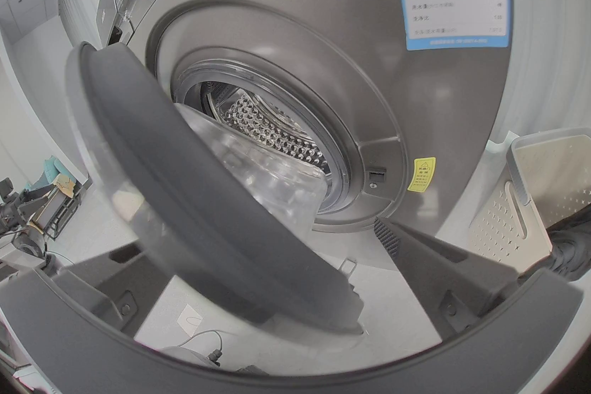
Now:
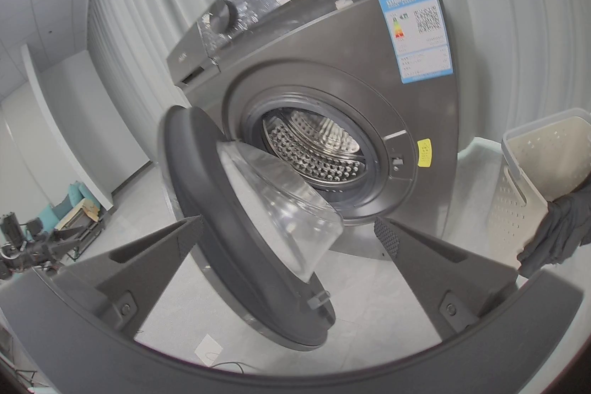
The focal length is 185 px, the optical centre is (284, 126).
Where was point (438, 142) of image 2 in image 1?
[447, 162]
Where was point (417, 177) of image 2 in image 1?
[402, 200]
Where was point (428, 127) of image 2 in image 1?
[438, 132]
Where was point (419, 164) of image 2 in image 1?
[410, 187]
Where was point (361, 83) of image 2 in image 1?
[322, 42]
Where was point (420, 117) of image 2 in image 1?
[428, 117]
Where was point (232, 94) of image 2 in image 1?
[152, 60]
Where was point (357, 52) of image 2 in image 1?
out of view
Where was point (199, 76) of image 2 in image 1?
[120, 39]
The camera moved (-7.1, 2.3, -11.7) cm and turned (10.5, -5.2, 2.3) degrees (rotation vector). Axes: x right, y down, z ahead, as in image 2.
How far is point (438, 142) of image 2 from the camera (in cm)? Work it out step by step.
In image 1: (447, 162)
Lens distortion: too large to triangulate
Estimated depth ≈ 22.3 cm
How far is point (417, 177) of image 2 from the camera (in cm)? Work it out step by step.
In image 1: (402, 200)
Lens distortion: too large to triangulate
Estimated depth ≈ 26.7 cm
